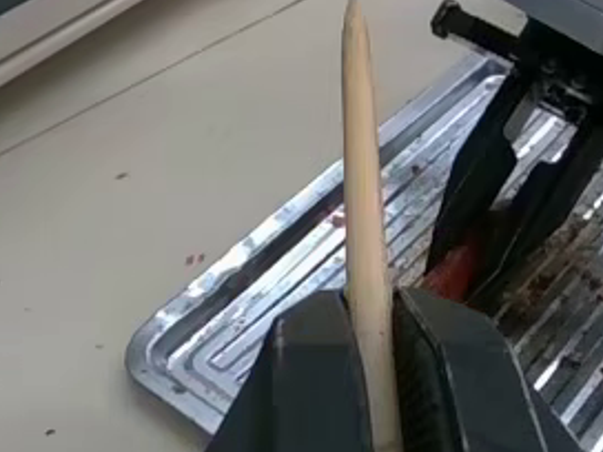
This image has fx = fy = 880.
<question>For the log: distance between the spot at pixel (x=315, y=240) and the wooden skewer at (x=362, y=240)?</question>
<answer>8.6 inches</answer>
